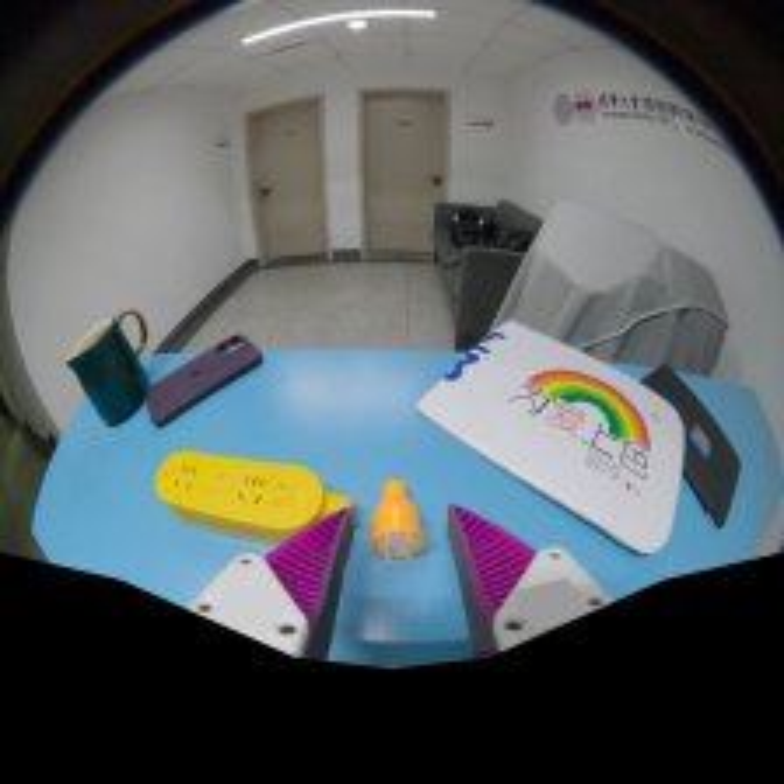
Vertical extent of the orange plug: 4 centimetres.
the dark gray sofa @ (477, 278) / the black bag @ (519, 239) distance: 64 centimetres.
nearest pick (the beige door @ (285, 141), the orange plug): The orange plug.
